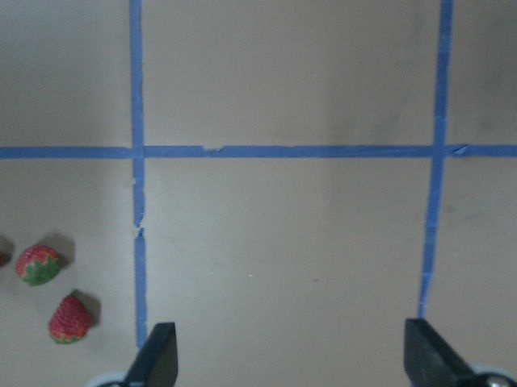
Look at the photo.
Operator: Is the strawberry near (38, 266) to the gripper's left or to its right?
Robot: left
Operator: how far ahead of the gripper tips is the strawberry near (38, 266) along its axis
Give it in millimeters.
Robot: 134 millimeters
